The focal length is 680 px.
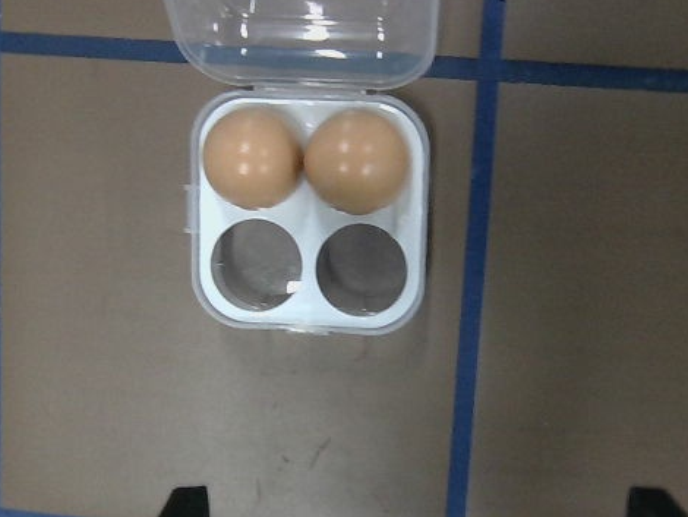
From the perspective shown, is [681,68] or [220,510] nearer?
[681,68]

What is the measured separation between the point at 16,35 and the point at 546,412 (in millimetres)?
313

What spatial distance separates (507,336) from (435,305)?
0.123 feet

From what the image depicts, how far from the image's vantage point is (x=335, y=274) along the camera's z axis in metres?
0.319

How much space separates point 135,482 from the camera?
342mm

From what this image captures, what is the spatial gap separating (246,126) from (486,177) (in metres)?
0.115

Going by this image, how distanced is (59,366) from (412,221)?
0.191 metres

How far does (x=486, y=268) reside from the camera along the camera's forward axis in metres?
0.323

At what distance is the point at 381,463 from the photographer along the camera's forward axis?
33.3cm

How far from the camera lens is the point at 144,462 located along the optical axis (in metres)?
0.341

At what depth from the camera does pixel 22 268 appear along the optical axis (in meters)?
0.337

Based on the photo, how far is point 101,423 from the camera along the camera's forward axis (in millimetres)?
340

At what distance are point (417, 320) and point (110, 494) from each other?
0.181 metres

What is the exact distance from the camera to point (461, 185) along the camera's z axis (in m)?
0.321

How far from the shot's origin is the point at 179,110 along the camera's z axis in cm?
32.6

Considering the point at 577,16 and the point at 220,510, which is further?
the point at 220,510

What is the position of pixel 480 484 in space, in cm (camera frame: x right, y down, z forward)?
(6.8, 11.2, 33.1)

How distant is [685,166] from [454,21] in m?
0.126

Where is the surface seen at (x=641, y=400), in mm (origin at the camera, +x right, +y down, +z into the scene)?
(143, 68, 323)

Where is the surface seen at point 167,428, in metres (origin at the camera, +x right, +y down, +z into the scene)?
(-0.089, 0.086, 0.338)
